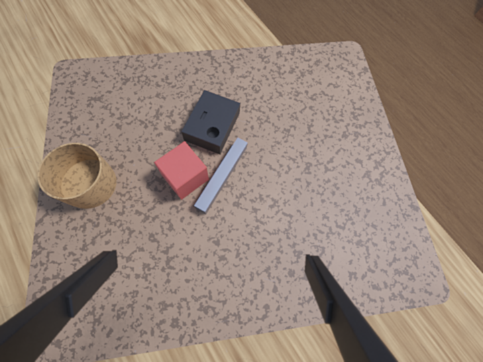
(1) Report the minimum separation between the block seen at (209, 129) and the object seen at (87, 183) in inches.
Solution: 4 inches.
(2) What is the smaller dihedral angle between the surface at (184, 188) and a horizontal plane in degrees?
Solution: 89°.
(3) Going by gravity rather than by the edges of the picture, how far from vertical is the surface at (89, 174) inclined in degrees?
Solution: 90°.
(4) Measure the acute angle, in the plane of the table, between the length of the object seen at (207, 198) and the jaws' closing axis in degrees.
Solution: 62°.
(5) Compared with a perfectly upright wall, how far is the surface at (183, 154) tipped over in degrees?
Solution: 90°.
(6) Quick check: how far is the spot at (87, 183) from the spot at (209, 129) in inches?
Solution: 6 inches.
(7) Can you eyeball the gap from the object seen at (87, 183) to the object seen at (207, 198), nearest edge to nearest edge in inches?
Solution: 4 inches.
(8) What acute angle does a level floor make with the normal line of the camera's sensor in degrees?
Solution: 70°.
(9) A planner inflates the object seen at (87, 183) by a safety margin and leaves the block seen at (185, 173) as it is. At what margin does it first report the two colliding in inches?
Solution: 2 inches.
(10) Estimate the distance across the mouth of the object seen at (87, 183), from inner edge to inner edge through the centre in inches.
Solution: 2 inches.
